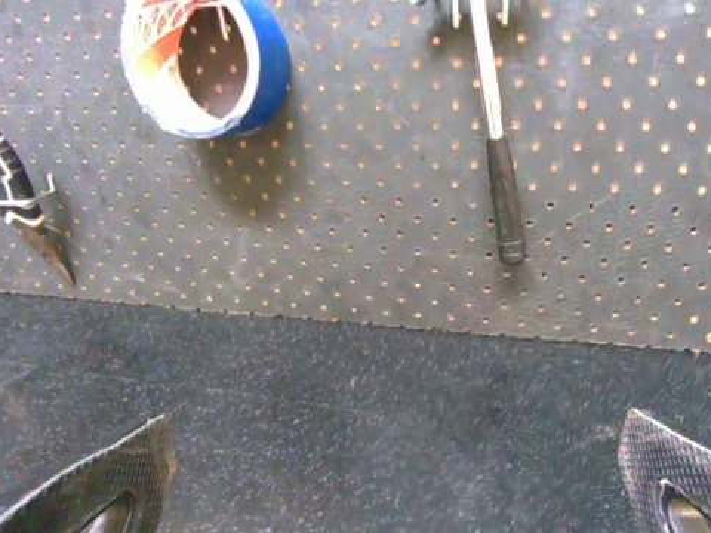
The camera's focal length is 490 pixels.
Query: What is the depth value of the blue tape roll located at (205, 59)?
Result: Depth: 336 millimetres.
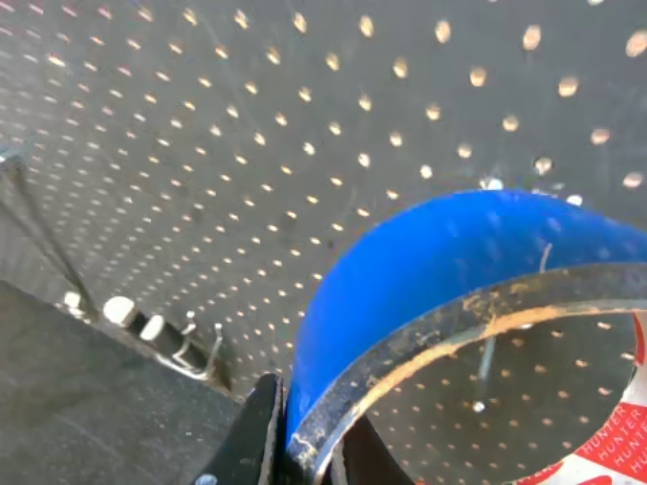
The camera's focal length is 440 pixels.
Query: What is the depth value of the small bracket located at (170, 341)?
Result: Depth: 280 millimetres.
